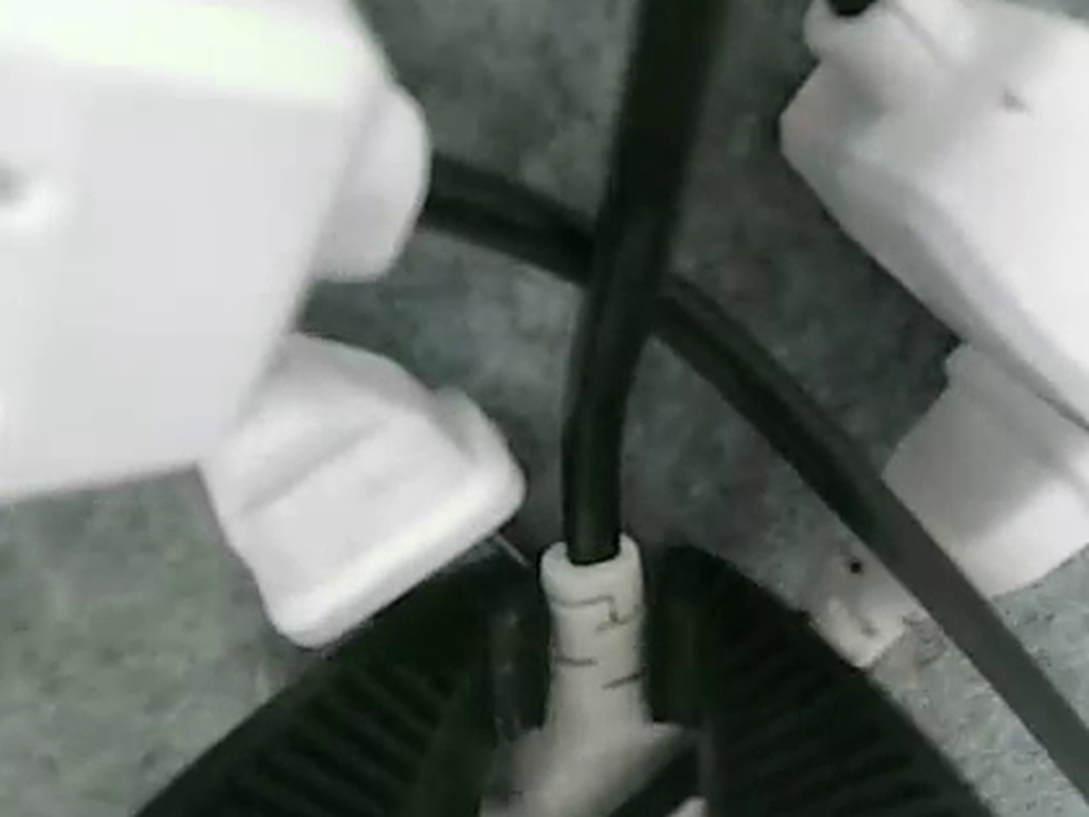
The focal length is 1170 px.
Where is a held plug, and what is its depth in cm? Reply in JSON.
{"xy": [589, 649], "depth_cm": 11.0}
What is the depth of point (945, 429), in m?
0.103
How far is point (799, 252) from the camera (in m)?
0.114
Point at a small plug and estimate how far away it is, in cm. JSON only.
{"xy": [361, 491], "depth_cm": 8.8}
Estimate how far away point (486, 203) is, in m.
0.088
